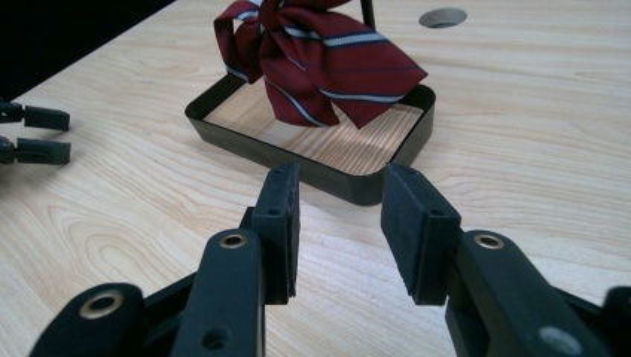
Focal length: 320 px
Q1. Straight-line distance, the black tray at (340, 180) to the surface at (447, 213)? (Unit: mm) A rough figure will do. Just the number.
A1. 126

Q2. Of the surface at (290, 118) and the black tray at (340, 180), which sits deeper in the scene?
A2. surface at (290, 118)

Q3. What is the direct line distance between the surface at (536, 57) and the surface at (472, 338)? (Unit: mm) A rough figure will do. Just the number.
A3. 292

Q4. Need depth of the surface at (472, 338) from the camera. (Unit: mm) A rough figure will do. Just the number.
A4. 65

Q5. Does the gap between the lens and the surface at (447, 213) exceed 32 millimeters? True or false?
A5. true

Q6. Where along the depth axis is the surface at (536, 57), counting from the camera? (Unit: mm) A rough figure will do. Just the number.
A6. 272

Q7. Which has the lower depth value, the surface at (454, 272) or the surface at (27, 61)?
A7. surface at (454, 272)

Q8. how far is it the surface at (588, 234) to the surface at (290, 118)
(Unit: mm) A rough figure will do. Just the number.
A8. 202

